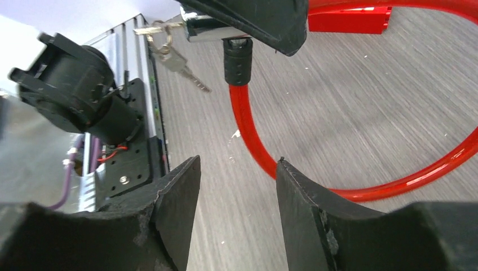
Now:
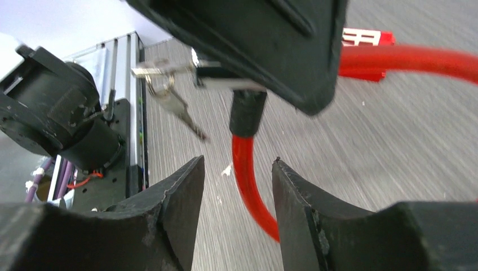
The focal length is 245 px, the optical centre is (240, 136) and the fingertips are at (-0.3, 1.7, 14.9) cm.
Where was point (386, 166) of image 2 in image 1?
[388, 114]
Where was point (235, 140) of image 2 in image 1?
[232, 90]
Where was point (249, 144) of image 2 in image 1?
[245, 92]
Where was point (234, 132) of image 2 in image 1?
[229, 81]
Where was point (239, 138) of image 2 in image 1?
[235, 87]
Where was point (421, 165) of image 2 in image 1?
[423, 109]
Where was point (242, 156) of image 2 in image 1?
[240, 106]
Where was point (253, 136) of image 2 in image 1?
[247, 84]
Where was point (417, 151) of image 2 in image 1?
[419, 96]
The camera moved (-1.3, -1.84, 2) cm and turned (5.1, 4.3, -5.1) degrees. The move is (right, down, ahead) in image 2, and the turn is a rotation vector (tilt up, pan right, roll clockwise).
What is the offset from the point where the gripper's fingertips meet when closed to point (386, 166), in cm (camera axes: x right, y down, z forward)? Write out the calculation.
Same point in image 1: (388, 114)
Lens distortion: small
With the camera's turn undone = (388, 114) rotated by (-5.1, -4.3, 5.1) degrees = (364, 148)
Shift in x = 364 - 386 = -22 px
Pixels from centre = 364 - 240 = 124 px
Depth = (focal length * move right - pixels from centre * move ahead) / shift = (245 * (-1.3) - 124 * 2) / (-22) = (-318.5 - 248) / (-22) = -566.5 / (-22) = 25.8 cm
Right of the camera ≈ 15.7 cm
Down from the camera ≈ 3.2 cm
From the fingertips = (right, down, depth) - fingertips = (15.7, 3.2, 25.8) - (-0.3, 1.7, 14.9) = (16.0, 1.5, 10.9) cm
Between the fingers? no
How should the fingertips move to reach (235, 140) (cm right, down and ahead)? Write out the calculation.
Same point in image 1: (232, 90)
Lens distortion: small
With the camera's turn undone = (232, 90) rotated by (-5.1, -4.3, 5.1) degrees = (217, 111)
Shift in y = 111 - 140 = -29 px
Pixels from centre = 111 - 136 = -25 px
Depth = (focal length * move down - pixels from centre * move ahead) / shift = (245 * (-1.84) - (-25) * 2) / (-29) = (-450.8 - (-50)) / (-29) = -400.8 / (-29) = 13.8 cm
Right of the camera = (x - centre x) * depth / focal length = (235 - 240) * 13.8 / 245 = -0.3 cm
Down from the camera = (y - centre y) * depth / focal length = (140 - 136) * 13.8 / 245 = 0.2 cm
From the fingertips = (right, down, depth) - fingertips = (-0.3, 0.2, 13.8) - (-0.3, 1.7, 14.9) = (0.0, -1.5, -1.1) cm
Between the fingers? maybe
